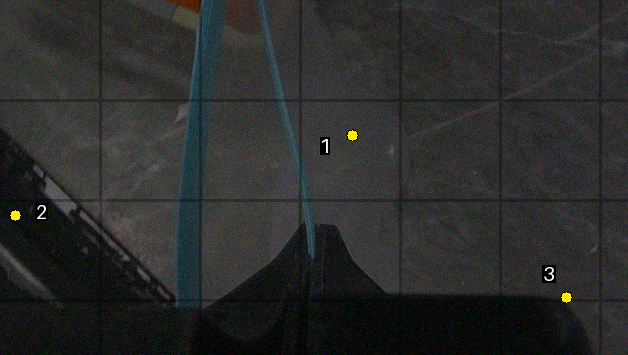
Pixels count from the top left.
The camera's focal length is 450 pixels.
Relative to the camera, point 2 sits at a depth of 370 mm.
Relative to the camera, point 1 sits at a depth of 381 mm.
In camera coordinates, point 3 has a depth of 384 mm.
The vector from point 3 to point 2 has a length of 468 mm.
